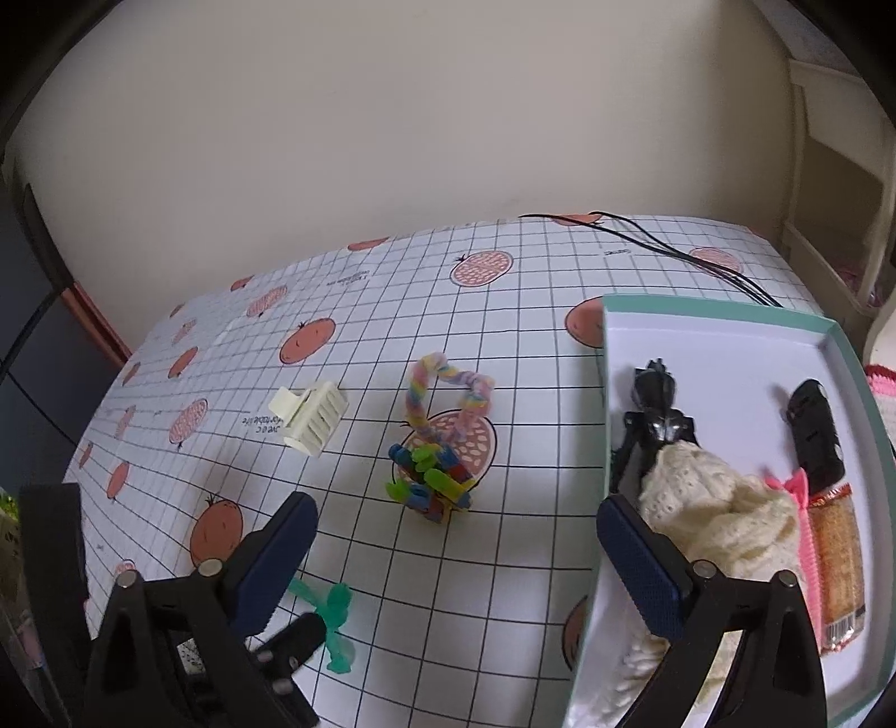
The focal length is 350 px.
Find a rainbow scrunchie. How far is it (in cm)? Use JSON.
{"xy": [434, 365], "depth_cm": 20.3}
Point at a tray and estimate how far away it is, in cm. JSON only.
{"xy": [742, 357], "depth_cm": 18.8}
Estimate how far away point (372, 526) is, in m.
0.193
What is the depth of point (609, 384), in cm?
18.1
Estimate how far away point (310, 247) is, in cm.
53.0
